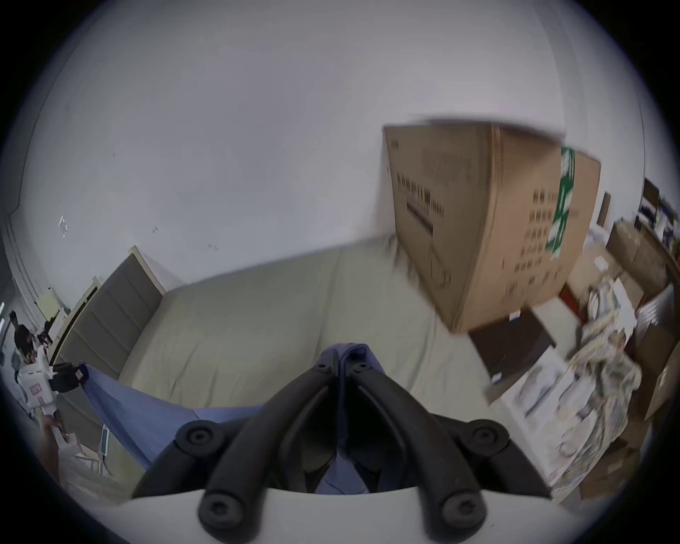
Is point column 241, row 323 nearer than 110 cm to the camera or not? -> Yes.
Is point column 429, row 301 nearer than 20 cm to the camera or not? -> No.
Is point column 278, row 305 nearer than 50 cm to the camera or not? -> No.
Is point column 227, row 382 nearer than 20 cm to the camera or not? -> No.
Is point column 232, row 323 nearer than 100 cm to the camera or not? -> Yes.
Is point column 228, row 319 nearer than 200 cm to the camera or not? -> Yes.
